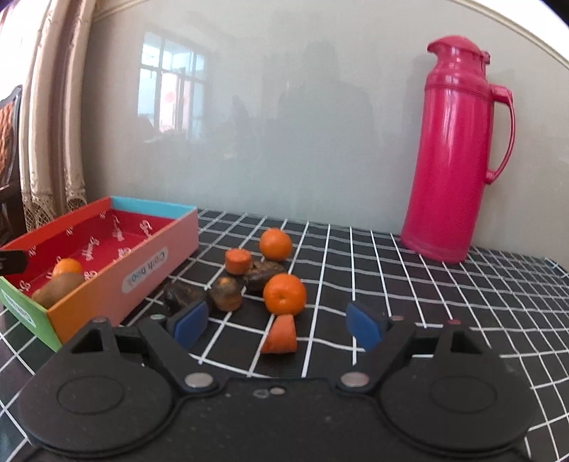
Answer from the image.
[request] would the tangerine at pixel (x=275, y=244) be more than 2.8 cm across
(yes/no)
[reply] yes
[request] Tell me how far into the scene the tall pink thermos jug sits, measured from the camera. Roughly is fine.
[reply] 32 cm or so.
